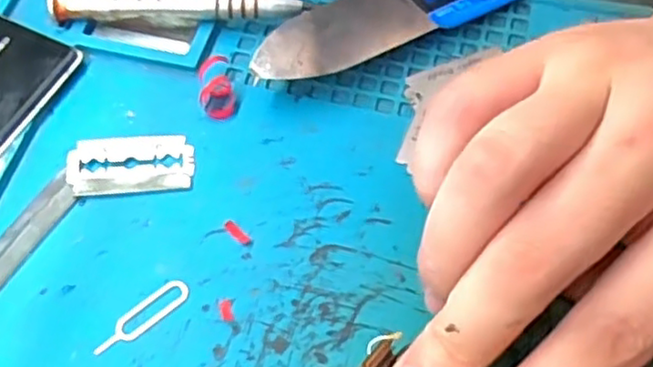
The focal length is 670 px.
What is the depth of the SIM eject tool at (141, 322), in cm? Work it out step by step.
Edges: (93, 353), (186, 284)
Physical span across the line of sight ~ 3.5 cm
Span in pixels = sqrt((186 - 93)**2 + (353 - 284)**2) = 116 px
Distance from the camera = focal length * physical span / span in pixels = 670 * 3.5 / 116 = 20.2 cm
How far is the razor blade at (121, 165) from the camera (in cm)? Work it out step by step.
Edges: (64, 170), (195, 160)
Physical span across the line of sight ~ 4.5 cm
Span in pixels = sqrt((195 - 64)**2 + (170 - 160)**2) = 131 px
Distance from the camera = focal length * physical span / span in pixels = 670 * 4.5 / 131 = 23.0 cm
